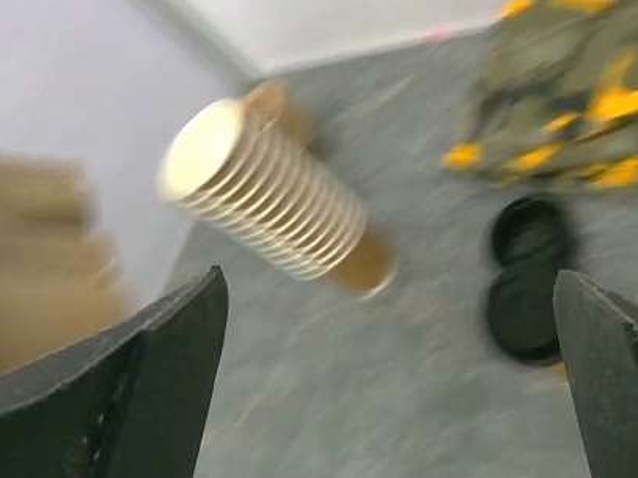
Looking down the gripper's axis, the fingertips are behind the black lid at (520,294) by 16.7 cm.
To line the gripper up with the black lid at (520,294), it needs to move 9.7 cm to the right.
